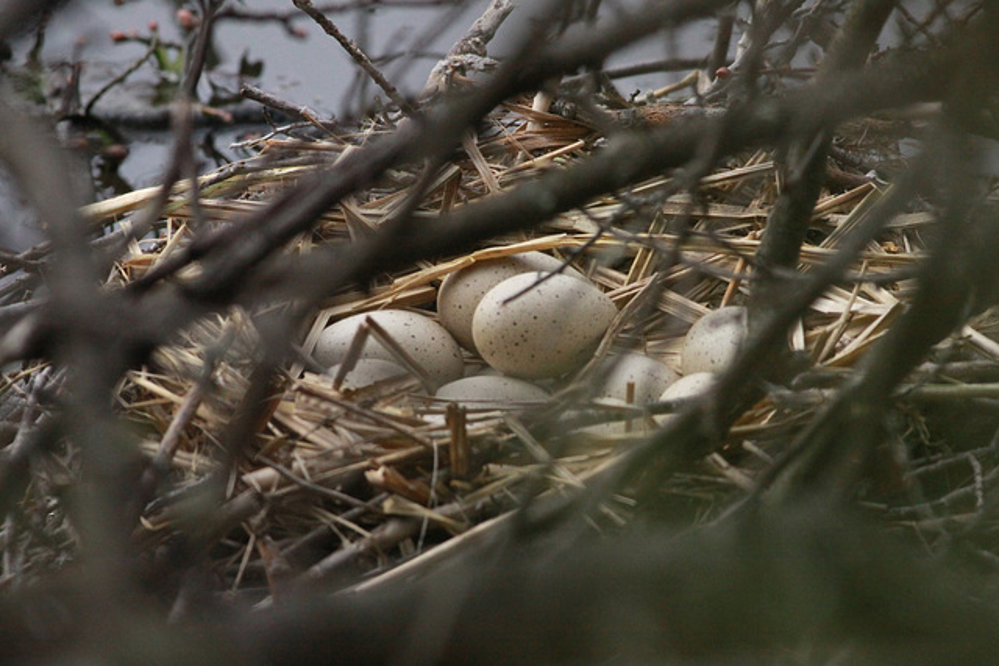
From one end to the other, the cluster of egg at (517, 337) is roughly 0.147 m.
The longest visible dimension of the white egg at (405, 334) is 0.051 m.
